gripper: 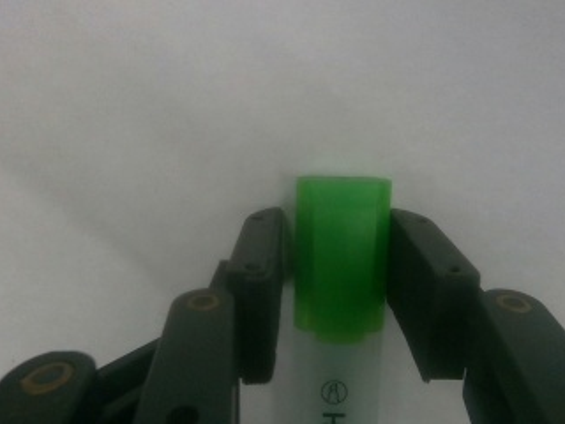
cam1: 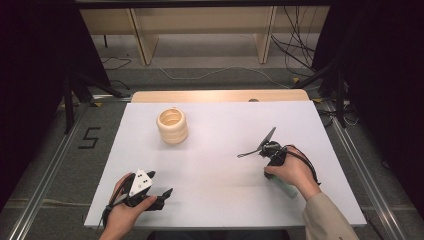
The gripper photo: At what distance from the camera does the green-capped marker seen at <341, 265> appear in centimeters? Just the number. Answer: 8.3
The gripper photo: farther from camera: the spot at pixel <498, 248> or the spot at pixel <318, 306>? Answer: spot at pixel <498, 248>
